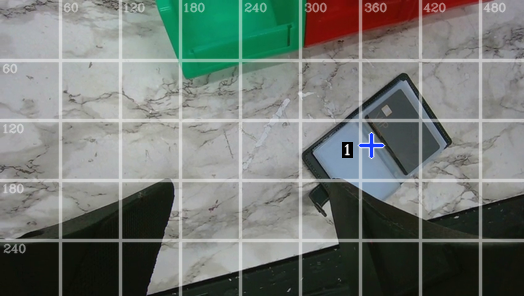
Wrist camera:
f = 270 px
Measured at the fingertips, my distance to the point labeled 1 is 19.9 centimeters.
